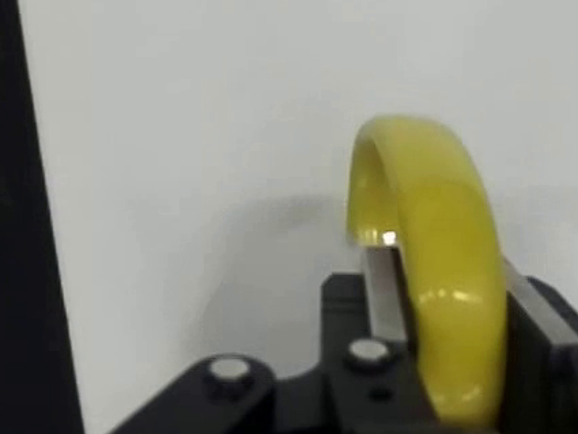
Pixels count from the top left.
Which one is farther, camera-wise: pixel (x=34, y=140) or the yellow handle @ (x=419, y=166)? Pixel (x=34, y=140).
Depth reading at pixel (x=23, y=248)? 0.246 metres.
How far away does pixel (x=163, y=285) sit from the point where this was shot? 0.249 metres.
